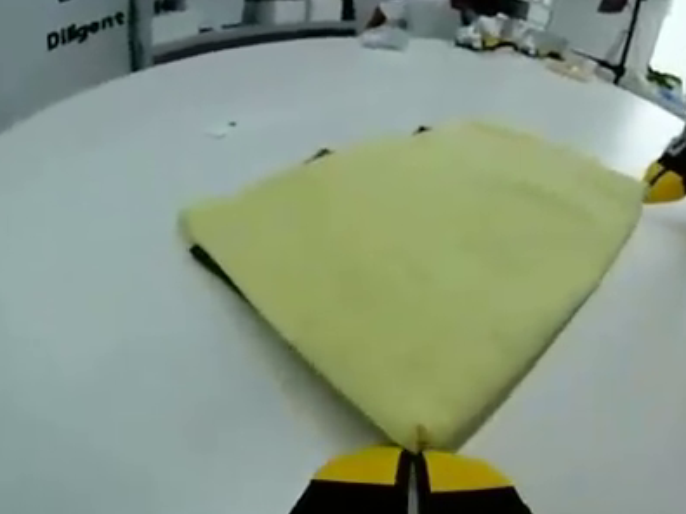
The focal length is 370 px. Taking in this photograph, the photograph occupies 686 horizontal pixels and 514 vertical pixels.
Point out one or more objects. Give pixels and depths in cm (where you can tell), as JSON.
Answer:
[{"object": "template", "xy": [211, 261], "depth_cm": 20.1}, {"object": "yellow folded garment", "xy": [417, 242], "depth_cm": 20.6}, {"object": "white table", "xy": [61, 372]}]

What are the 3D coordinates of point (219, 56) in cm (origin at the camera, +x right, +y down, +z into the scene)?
(-31.5, -47.4, 75.5)

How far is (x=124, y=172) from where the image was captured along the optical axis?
292mm

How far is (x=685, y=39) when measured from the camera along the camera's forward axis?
2697 millimetres

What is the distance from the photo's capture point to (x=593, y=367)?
0.15 m

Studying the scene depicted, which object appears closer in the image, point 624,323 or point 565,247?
point 624,323

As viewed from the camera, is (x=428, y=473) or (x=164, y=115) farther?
(x=164, y=115)

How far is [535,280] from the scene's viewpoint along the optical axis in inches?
7.38

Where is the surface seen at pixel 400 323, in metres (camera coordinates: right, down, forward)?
(0.025, 0.030, 0.160)

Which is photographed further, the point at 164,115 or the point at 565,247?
the point at 164,115

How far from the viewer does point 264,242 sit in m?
0.20

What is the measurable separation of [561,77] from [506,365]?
1.25m

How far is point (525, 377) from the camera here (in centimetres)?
14.6

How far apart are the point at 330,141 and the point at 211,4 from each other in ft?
6.86

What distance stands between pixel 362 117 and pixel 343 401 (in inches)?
13.02

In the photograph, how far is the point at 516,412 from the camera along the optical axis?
134 millimetres

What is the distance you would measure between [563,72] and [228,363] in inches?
55.56

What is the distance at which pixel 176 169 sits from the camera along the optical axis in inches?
11.43
